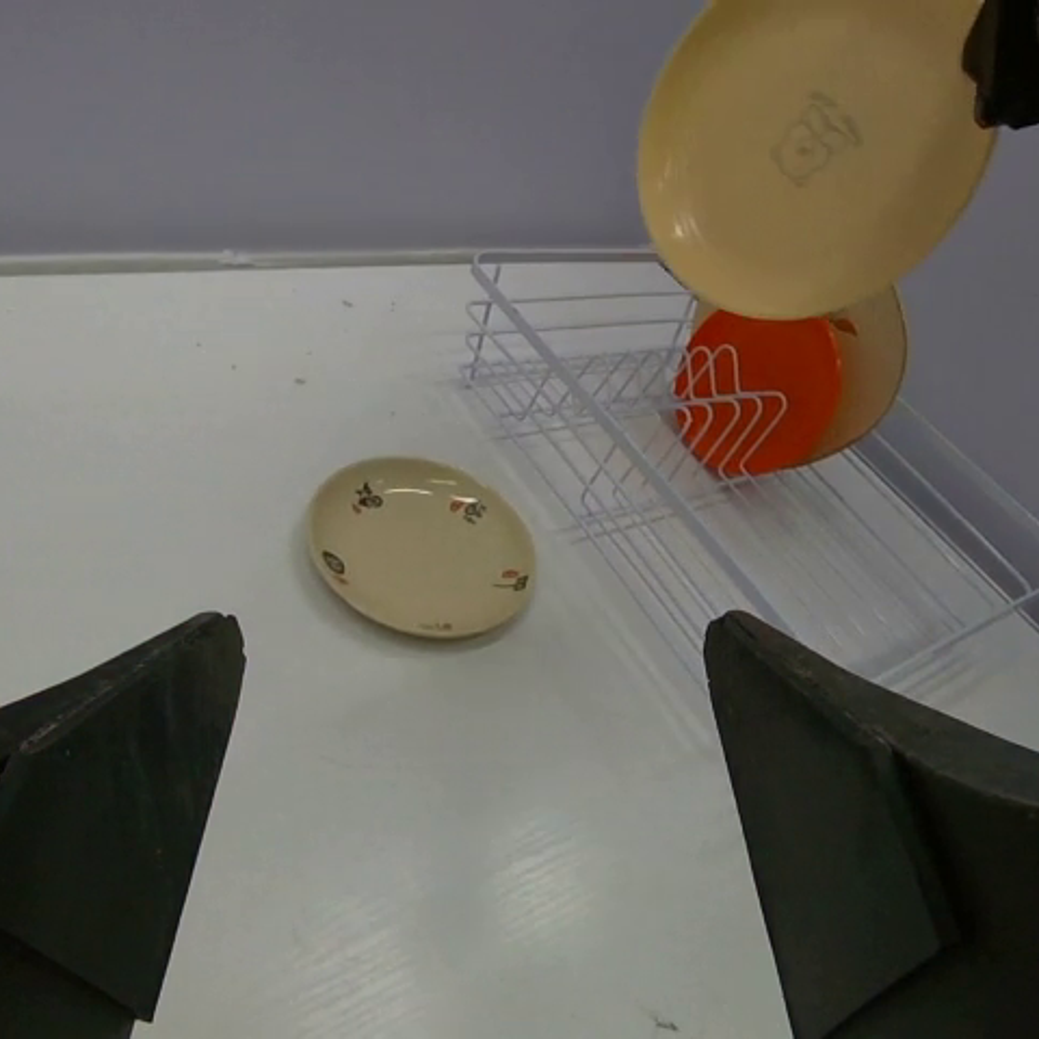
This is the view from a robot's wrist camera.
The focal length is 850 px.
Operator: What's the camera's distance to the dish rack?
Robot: Somewhere near 73.4 cm.
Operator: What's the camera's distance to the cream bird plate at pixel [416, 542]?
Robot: Somewhere near 55.3 cm.
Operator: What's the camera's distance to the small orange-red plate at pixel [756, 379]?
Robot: Somewhere near 68.9 cm.
